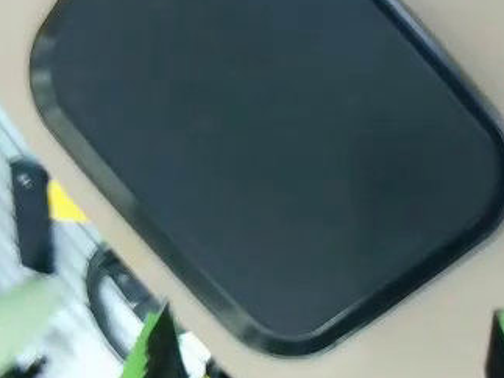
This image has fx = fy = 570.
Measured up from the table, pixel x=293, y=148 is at 0.000 m.
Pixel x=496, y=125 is 0.016 m above the table.
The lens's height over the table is 0.360 m.
